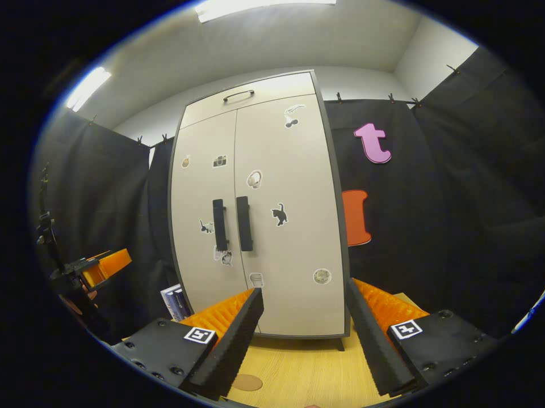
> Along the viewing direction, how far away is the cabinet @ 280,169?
17.5 in.
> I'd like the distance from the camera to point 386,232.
31.5 in.
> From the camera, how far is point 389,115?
33.2 in.
